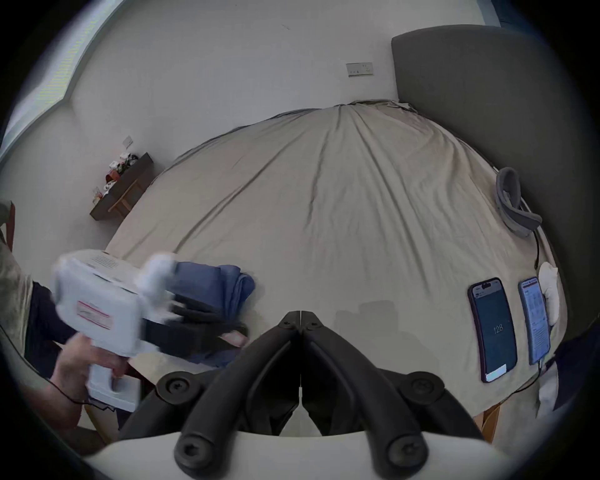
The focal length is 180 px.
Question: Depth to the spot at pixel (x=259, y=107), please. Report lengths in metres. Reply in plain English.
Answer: The depth of the spot at pixel (x=259, y=107) is 1.038 metres.

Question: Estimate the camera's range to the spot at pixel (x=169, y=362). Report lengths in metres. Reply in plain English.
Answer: The distance between the lens and the spot at pixel (x=169, y=362) is 0.230 metres.

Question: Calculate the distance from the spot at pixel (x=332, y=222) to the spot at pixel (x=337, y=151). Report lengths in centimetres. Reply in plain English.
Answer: The vector from the spot at pixel (x=332, y=222) to the spot at pixel (x=337, y=151) has a length of 30.7 centimetres.

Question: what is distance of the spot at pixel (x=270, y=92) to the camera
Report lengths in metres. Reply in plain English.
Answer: The distance from the camera to the spot at pixel (x=270, y=92) is 0.947 metres.

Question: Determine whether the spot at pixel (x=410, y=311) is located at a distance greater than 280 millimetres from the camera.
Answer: No

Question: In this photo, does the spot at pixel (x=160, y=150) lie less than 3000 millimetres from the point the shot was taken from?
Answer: Yes

